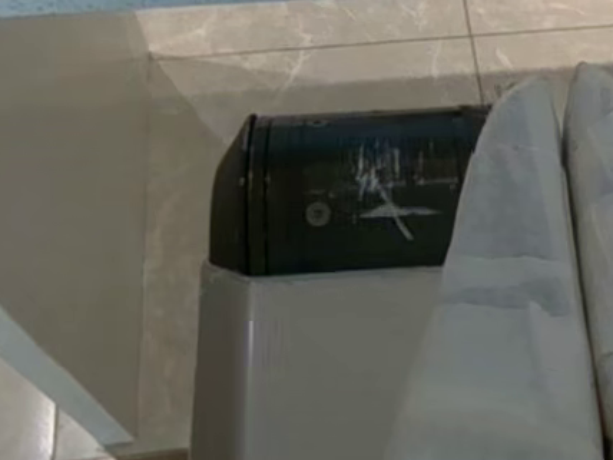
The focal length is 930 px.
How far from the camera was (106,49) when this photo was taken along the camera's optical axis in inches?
46.68

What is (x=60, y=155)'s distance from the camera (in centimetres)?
99.7

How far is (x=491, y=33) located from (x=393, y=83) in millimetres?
191

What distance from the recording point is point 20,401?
130.0 centimetres

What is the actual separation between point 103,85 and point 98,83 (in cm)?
1.4

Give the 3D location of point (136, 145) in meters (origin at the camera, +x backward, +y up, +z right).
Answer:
(-1.307, 0.116, -0.221)

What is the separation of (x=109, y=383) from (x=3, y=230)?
1.159 feet

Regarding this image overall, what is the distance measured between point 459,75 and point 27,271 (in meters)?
0.798

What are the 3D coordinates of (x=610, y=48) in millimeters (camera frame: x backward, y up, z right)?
(-1461, 298, 499)

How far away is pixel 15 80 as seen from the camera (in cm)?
88.1

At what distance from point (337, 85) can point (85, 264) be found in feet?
1.829

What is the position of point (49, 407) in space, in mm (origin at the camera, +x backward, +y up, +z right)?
(-1295, -226, -322)

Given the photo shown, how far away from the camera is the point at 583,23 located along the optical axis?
148.6 centimetres

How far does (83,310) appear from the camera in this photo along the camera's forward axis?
3.491 feet

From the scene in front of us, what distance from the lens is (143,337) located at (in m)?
1.321

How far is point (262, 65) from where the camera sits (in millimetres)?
1502

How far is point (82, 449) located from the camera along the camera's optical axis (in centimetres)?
126.4
